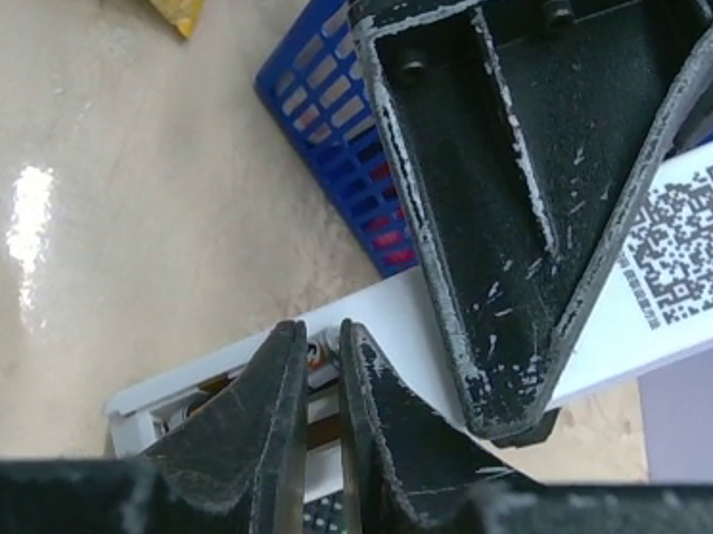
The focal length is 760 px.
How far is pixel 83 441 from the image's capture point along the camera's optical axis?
1.362ft

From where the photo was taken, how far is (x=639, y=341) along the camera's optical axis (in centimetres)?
14.3

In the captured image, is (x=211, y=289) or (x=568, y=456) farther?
(x=568, y=456)

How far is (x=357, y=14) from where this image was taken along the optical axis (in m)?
0.15

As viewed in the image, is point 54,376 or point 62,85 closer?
point 54,376

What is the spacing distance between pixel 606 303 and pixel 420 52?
6.1 cm

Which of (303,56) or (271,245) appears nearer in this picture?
(303,56)

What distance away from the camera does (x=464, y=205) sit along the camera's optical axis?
0.488ft

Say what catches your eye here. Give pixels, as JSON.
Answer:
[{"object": "thin battery", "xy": [319, 356]}]

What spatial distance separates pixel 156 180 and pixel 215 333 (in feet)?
0.35

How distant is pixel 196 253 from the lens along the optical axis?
1.593 ft

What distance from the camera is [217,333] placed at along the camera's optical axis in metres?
0.48

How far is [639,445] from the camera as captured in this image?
70.0cm

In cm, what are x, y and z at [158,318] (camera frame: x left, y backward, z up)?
(12.2, -45.9, -3.2)

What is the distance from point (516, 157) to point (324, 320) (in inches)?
1.99

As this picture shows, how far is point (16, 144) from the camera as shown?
0.43 m

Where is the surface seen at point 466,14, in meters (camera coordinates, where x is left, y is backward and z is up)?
(-0.021, -0.143, 0.048)

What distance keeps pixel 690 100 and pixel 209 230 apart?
15.37 inches
